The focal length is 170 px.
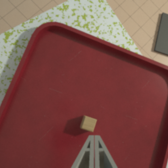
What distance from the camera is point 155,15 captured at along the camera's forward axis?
1.090 feet

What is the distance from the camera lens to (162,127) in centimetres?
30.0

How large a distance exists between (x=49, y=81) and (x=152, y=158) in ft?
0.74

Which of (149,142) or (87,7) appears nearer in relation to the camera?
(149,142)

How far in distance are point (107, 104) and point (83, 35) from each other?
0.13 m

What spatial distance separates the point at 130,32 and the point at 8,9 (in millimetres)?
224

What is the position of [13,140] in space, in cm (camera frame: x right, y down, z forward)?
(-10.9, 8.9, 27.3)

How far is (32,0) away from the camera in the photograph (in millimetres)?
310

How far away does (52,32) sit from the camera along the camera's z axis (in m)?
0.30

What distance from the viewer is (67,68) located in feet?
0.97

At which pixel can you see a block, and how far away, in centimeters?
(88, 124), 26.7 centimeters

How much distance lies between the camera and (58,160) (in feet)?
0.90

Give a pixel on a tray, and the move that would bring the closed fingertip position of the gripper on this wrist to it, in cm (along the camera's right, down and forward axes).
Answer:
(78, 88), offset (-2.0, -5.1, 12.4)

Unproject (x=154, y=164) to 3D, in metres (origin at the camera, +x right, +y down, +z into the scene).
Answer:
(0.123, 0.141, 0.290)

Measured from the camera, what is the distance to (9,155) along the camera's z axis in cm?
26.9

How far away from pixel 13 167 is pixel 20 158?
1.6cm

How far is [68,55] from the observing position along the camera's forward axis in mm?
300
